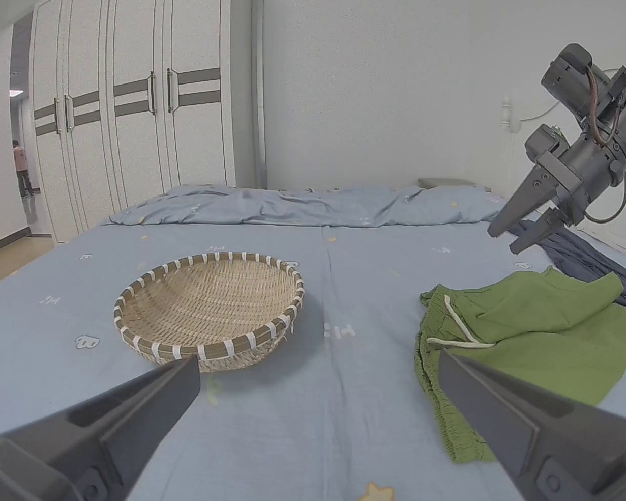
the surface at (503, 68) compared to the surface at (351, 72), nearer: surface at (503, 68)
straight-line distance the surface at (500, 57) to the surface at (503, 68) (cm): 8.7
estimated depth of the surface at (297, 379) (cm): 32.0
